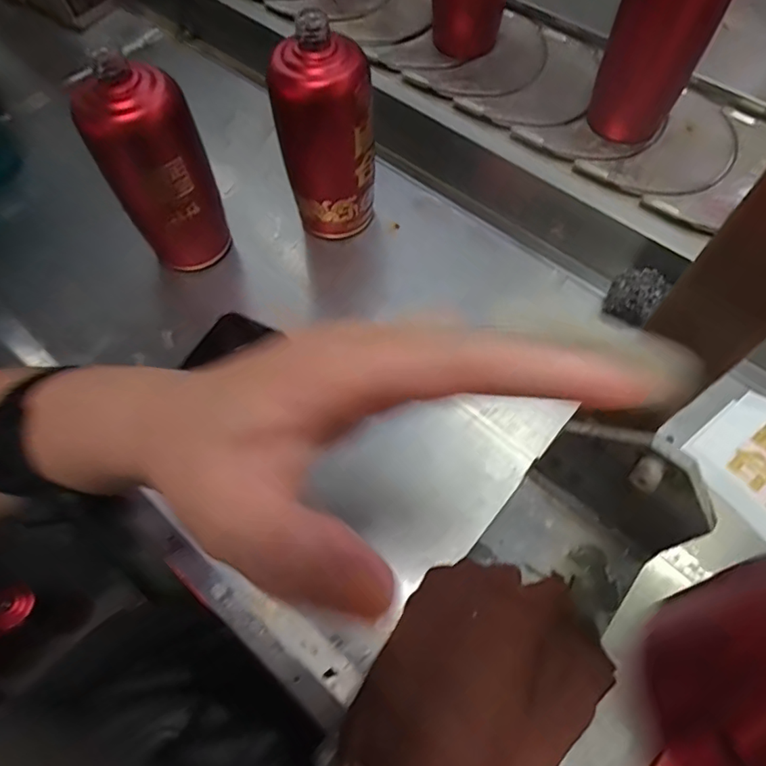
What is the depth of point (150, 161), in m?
0.412
